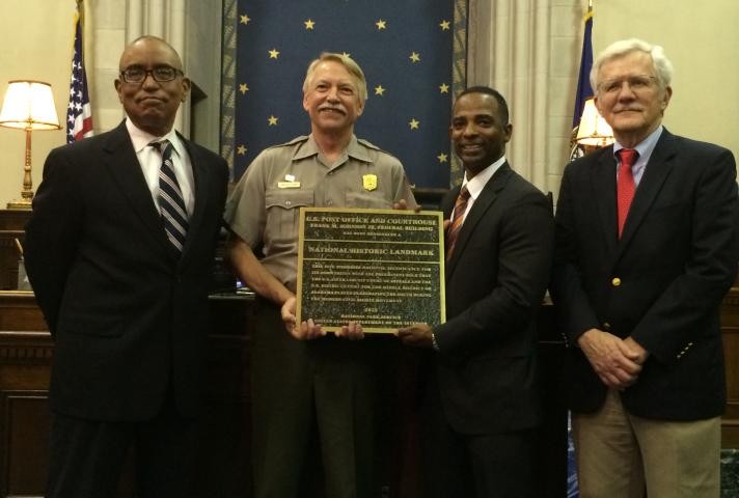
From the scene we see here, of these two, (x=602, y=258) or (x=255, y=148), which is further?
(x=255, y=148)

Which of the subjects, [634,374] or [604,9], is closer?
[634,374]

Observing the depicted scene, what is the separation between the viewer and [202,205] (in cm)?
242

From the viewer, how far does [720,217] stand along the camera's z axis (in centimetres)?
227

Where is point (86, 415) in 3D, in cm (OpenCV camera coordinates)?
(-84, 49, 225)

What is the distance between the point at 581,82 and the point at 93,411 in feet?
18.1

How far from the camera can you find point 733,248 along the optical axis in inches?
89.3

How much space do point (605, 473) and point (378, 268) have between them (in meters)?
0.96

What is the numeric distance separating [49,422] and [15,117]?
3773mm

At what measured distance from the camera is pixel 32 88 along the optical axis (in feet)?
19.8

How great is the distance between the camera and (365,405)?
8.25ft

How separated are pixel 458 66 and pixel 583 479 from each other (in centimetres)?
583

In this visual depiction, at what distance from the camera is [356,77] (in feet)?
8.81

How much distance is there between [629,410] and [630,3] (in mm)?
5832

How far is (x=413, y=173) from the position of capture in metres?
7.68

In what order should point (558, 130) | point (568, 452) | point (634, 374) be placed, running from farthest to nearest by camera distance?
point (558, 130) → point (568, 452) → point (634, 374)

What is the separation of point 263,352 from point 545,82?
5.01 m

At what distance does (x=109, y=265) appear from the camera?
229cm

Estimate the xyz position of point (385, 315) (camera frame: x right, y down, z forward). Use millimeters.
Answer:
(51, 212, 2400)

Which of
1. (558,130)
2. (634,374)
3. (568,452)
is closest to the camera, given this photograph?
(634,374)

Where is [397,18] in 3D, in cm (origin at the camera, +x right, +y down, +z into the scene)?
(28, -234, 768)

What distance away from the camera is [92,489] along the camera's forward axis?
2.26 metres
